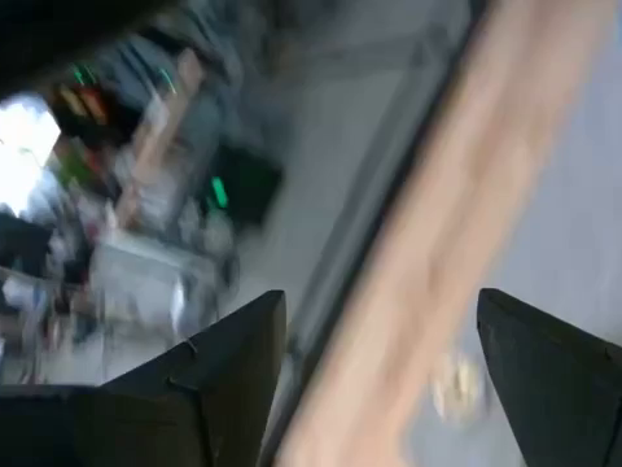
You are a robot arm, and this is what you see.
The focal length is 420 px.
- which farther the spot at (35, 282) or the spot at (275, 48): The spot at (275, 48).
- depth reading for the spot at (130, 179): 2.61 m.
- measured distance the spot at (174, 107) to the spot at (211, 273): 1.34 m.
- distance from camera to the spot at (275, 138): 3.29 m.
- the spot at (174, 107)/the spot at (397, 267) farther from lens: The spot at (174, 107).
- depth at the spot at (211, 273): 3.42 m.
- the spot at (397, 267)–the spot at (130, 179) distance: 2.46 m.
